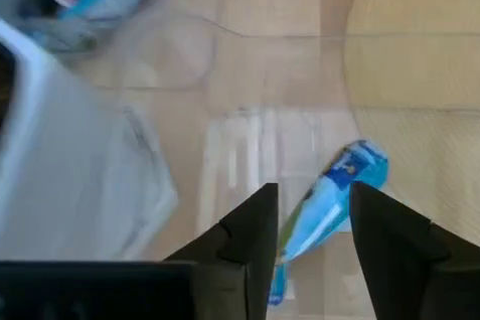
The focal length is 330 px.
How far up or down in the gripper frame must the TCP shift to be aligned with the blue bar? No need to be exact. Spell it out. Fifty-five millimetres down.
Does aligning the hand with the blue bar involve moving right? Yes.
Is the blue bar beyond where the jaws end up after a 210 millimetres advance along their pointing direction? No.
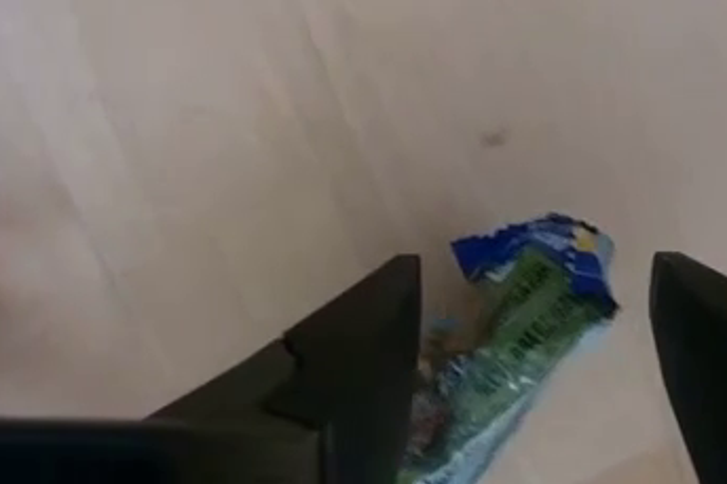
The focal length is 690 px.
How far up or down in the gripper frame must the TCP shift to be aligned with the green-and-blue granola bar located at x=499, y=332? No need to be exact. Spell it out. Ten millimetres down.
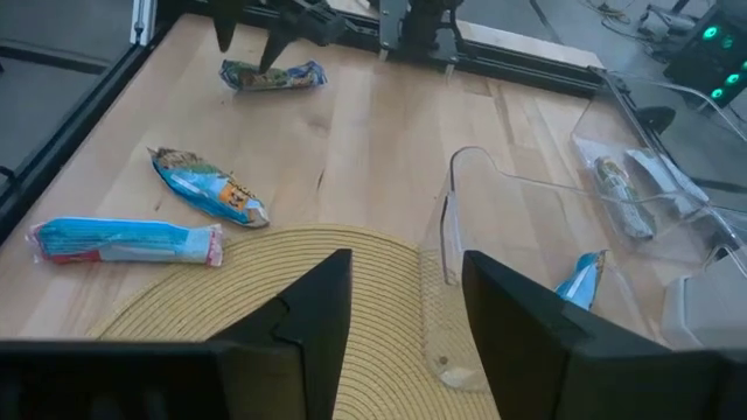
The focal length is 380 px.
How far up or down in the gripper frame must the TCP shift to be aligned with the green-and-blue granola bar located at x=274, y=77? No need to be exact. Spell it out. Forty-five millimetres up.
